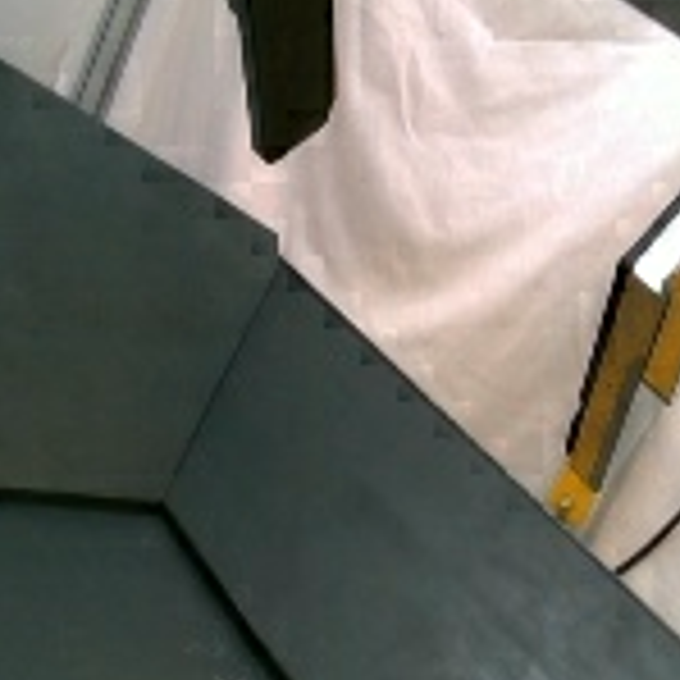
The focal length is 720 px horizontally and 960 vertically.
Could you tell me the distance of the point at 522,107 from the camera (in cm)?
68.3

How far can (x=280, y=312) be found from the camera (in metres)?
0.630

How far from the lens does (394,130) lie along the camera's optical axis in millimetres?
737

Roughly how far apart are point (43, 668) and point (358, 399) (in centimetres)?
28.6

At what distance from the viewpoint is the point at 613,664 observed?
1.423ft

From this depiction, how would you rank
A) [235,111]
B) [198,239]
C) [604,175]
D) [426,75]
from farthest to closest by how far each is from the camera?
1. [235,111]
2. [426,75]
3. [604,175]
4. [198,239]

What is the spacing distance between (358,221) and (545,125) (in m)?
0.194

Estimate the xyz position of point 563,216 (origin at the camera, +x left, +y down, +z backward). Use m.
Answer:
(-0.201, -0.083, -0.636)

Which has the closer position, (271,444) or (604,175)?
(271,444)

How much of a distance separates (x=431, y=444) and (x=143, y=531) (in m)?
0.213

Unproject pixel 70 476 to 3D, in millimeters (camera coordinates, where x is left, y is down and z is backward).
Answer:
(171, 66, -463)

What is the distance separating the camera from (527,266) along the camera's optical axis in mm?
639

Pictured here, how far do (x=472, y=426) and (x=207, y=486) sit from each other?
23.3cm

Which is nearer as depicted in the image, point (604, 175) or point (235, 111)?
point (604, 175)

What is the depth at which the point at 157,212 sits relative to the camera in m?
0.559

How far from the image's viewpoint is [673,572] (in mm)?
536

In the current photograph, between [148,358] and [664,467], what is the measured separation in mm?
408

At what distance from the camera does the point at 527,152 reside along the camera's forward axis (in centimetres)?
66.8

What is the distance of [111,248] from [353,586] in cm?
24.6

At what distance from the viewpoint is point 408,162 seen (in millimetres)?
721

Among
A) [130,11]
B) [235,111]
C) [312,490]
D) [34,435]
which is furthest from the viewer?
[130,11]

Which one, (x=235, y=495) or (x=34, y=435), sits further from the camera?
(x=235, y=495)

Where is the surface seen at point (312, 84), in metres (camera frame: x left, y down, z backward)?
(0.005, -0.040, -0.152)
